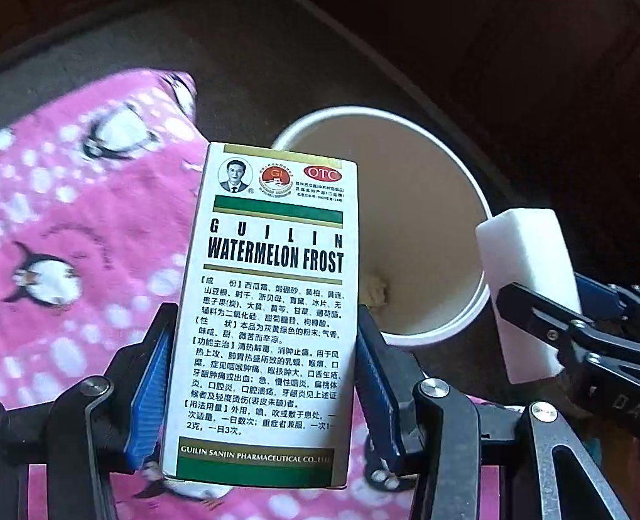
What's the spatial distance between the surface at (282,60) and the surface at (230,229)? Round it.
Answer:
Estimated: 114 cm.
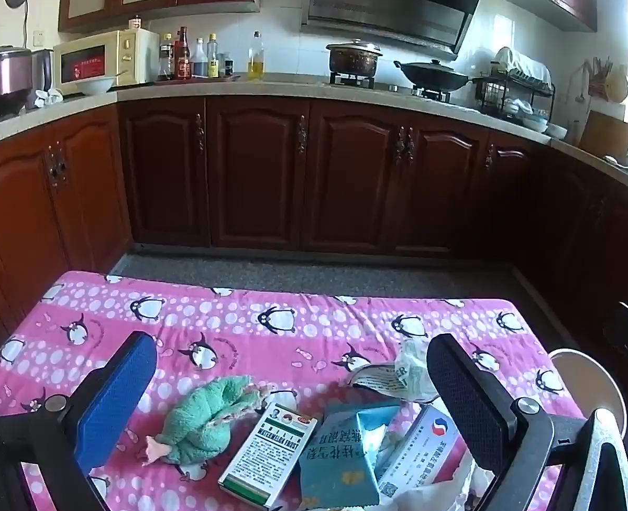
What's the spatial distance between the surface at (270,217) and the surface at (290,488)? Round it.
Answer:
Estimated: 121 cm.
